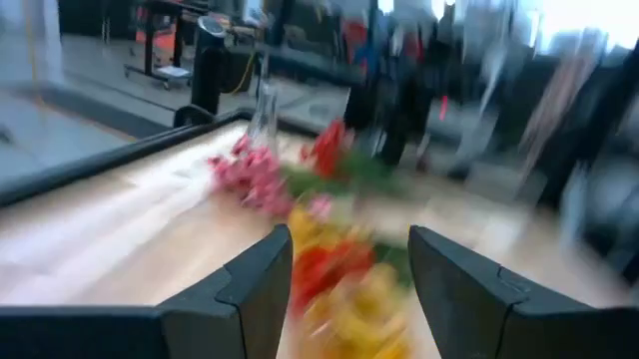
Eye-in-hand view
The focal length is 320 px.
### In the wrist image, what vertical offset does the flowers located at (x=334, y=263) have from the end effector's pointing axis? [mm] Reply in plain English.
Move 118 millimetres down.

